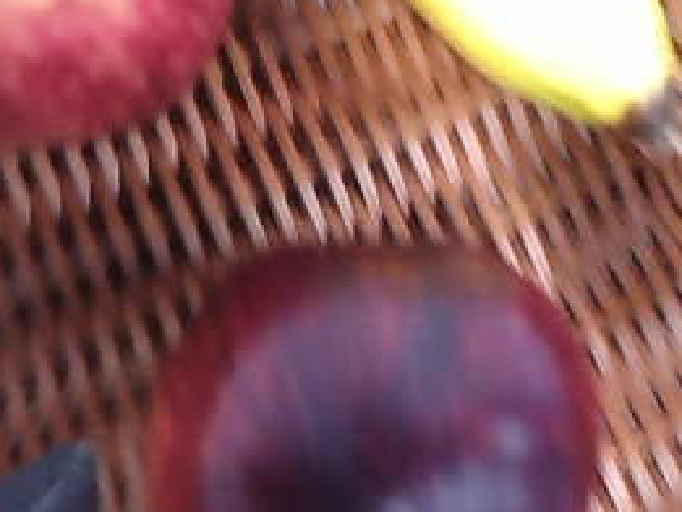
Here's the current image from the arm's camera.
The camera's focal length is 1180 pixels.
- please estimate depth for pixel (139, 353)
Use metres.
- approximately 0.208 metres
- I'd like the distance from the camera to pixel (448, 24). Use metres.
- approximately 0.185 metres
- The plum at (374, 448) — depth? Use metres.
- approximately 0.145 metres
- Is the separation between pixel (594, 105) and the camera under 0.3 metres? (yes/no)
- yes
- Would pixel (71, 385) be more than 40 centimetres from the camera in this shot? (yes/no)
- no
